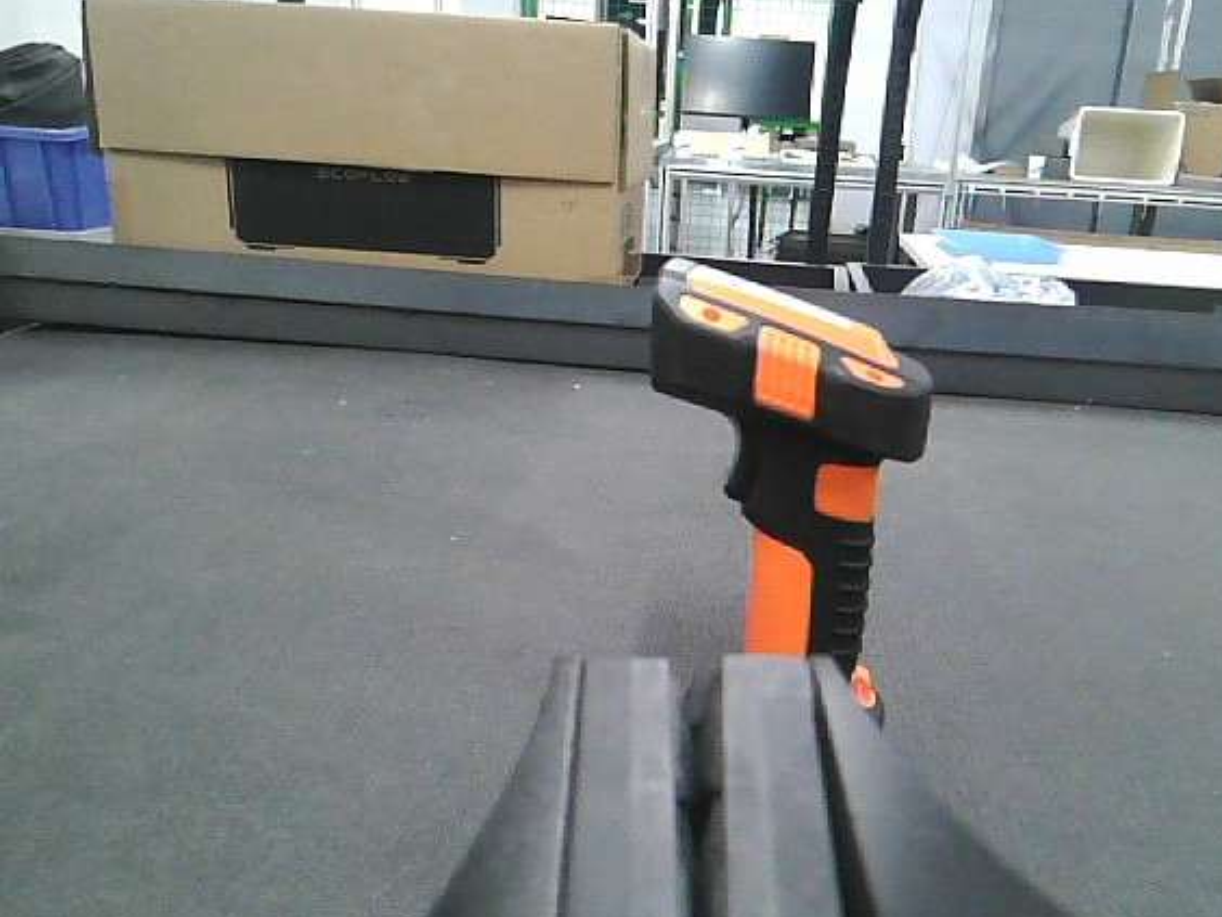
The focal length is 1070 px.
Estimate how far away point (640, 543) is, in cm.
59.9
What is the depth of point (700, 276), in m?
0.35
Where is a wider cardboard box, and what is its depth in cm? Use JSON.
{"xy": [479, 144], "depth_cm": 95.8}
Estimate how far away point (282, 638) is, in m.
0.47
